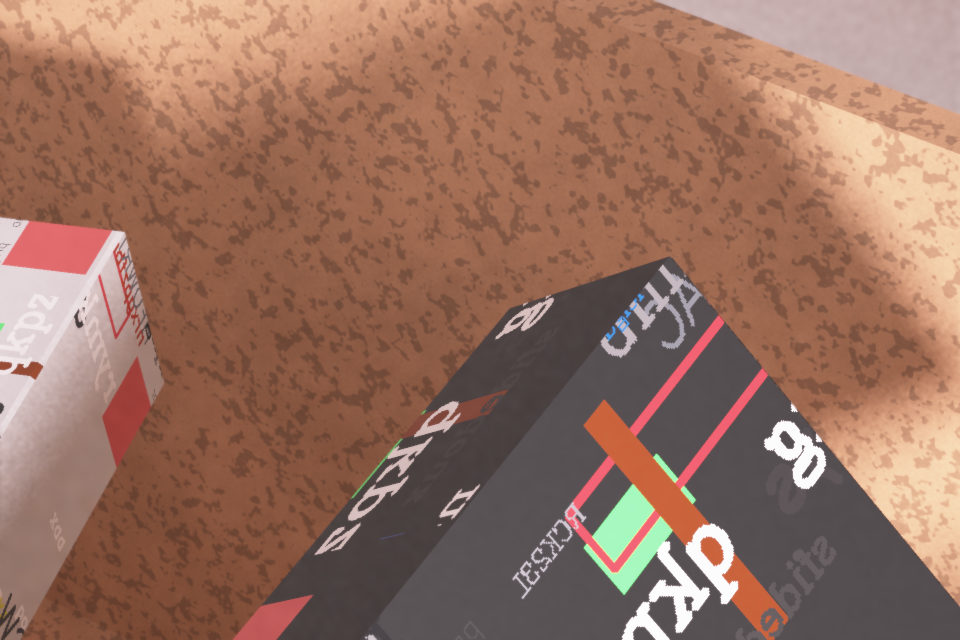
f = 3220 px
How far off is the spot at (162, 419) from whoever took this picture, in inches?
28.2

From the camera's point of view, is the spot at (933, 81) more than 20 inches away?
Yes

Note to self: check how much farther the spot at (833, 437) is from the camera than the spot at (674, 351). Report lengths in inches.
6.8

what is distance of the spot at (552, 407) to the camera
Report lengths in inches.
16.5

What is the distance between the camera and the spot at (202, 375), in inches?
27.5

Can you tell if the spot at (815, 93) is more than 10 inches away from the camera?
Yes

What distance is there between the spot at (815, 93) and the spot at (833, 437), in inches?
2.8

